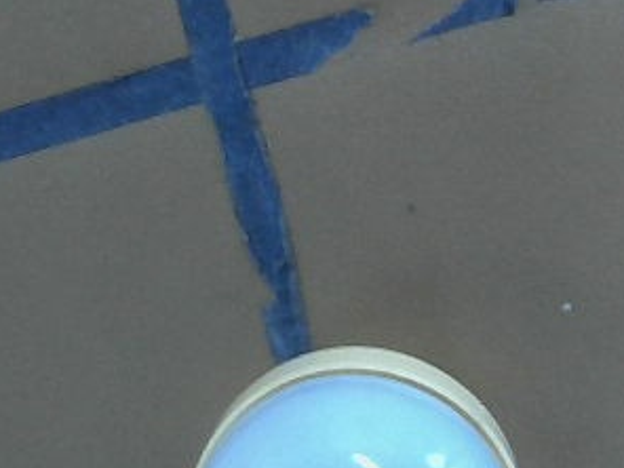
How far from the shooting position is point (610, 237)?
19.0cm

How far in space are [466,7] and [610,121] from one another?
1.40 inches

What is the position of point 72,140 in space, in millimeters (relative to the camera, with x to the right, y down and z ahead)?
(-49, -19, 199)

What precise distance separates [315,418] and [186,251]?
0.047m

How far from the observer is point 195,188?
19.7 centimetres

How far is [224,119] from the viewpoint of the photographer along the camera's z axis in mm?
195

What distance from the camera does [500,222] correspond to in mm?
192

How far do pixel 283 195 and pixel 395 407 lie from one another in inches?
1.94

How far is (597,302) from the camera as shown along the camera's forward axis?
0.192 metres

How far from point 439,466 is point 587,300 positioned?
0.048m

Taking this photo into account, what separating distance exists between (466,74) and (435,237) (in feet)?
0.107

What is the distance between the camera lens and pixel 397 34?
19.1 centimetres

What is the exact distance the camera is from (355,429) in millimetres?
168

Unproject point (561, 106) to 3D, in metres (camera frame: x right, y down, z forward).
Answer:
(0.049, -0.025, 0.189)

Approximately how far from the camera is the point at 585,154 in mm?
189

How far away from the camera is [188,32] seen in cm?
19.5

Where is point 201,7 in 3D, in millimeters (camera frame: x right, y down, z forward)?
(-22, -46, 194)

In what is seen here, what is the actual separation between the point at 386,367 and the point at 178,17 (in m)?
0.080
